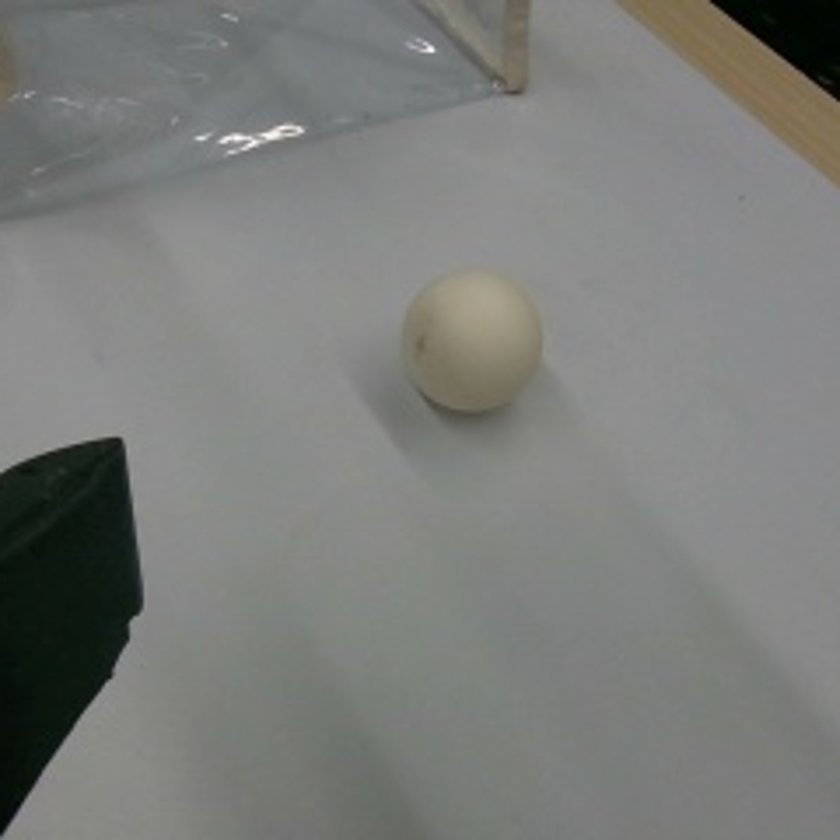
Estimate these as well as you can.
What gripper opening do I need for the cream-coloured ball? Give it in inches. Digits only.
1.4

